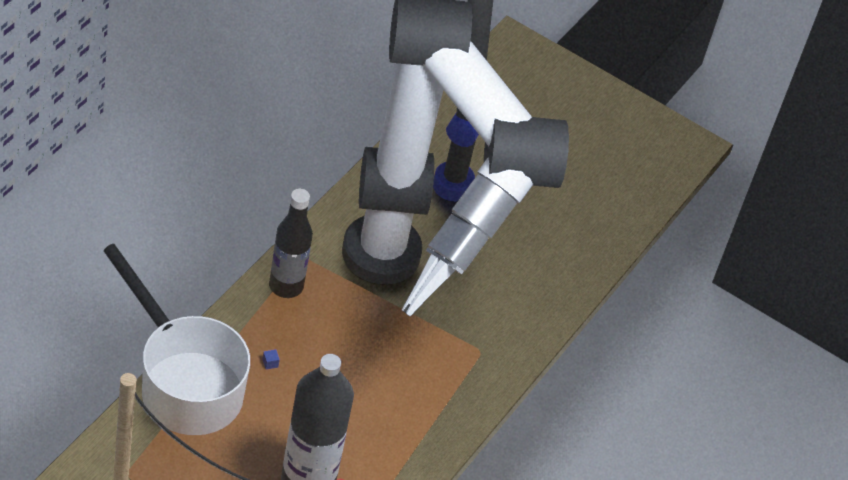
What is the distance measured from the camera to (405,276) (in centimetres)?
378.2

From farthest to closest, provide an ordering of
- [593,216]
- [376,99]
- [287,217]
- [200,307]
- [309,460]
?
[376,99], [200,307], [593,216], [287,217], [309,460]

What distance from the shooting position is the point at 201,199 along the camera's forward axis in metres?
5.011

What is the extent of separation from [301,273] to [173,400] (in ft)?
1.179

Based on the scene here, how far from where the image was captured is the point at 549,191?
397.7 centimetres

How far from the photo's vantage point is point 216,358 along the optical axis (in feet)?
11.875

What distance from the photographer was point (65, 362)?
4.663 m

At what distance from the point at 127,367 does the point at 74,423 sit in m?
0.183

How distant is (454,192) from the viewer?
390.5 centimetres

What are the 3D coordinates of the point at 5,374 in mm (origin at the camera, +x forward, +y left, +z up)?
(4620, 879, -283)

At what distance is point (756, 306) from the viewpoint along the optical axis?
503.3 cm

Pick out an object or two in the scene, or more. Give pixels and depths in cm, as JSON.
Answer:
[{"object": "bottle", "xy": [318, 423], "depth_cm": 330.9}]

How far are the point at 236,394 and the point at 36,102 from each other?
5.056 ft

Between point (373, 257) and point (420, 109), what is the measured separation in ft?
1.311

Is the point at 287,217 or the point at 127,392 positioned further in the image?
the point at 287,217

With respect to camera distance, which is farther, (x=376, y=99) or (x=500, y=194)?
(x=376, y=99)

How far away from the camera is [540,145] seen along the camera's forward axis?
3307 mm

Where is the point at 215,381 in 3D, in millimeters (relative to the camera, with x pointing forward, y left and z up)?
(3590, 340, -231)
